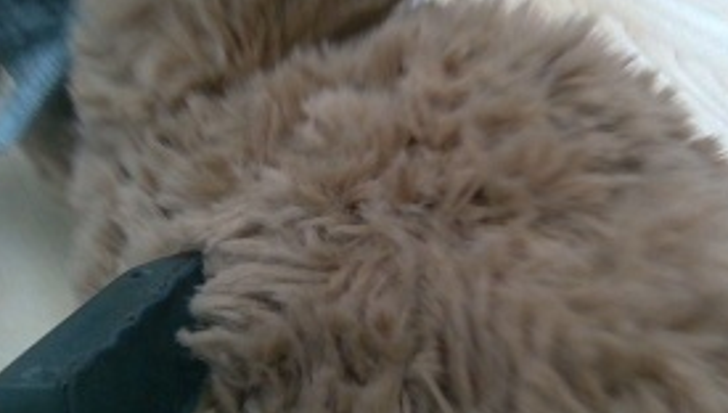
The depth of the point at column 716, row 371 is 0.06 m.
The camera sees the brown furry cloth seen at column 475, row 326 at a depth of 0.07 m.
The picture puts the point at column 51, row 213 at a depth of 0.25 m.
